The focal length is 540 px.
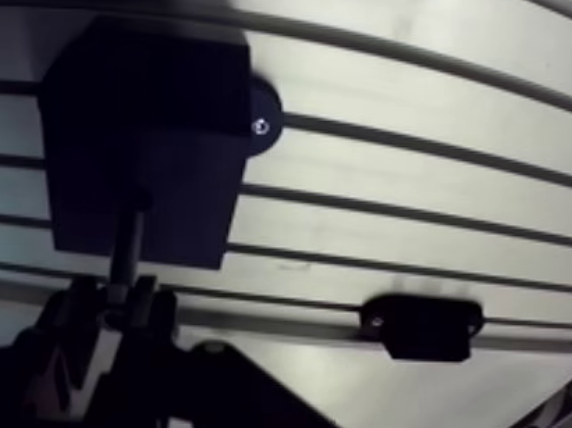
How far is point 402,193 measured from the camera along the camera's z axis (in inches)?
11.87

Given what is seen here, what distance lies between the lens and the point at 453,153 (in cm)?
28.5

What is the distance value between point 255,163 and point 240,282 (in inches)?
4.10

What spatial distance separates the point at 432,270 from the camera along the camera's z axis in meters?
0.361

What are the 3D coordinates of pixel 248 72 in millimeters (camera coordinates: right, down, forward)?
(-14, -58, 213)

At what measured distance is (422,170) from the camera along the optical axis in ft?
0.952

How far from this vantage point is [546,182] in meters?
0.301

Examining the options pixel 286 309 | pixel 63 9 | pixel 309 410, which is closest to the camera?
pixel 309 410

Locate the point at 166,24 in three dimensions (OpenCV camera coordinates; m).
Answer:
(-0.050, -0.084, 0.219)

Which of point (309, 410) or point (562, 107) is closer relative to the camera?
point (309, 410)

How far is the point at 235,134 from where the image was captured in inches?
7.14

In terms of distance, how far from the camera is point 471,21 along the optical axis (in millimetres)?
225

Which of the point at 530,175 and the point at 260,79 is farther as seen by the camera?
the point at 530,175

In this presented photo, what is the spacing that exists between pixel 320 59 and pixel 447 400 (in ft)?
1.253

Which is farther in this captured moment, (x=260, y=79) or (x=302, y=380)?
(x=302, y=380)

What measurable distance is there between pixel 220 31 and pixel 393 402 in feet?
1.269

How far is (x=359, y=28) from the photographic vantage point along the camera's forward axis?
0.227 m

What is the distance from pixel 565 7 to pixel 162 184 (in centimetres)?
20.8

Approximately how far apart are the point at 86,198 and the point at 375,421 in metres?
0.418

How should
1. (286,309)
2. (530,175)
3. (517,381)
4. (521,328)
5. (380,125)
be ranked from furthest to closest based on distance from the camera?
(517,381) → (521,328) → (286,309) → (530,175) → (380,125)

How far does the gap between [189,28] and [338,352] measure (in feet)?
0.893

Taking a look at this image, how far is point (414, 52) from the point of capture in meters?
0.241

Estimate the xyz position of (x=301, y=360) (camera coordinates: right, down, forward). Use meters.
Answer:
(0.013, 0.114, 0.407)
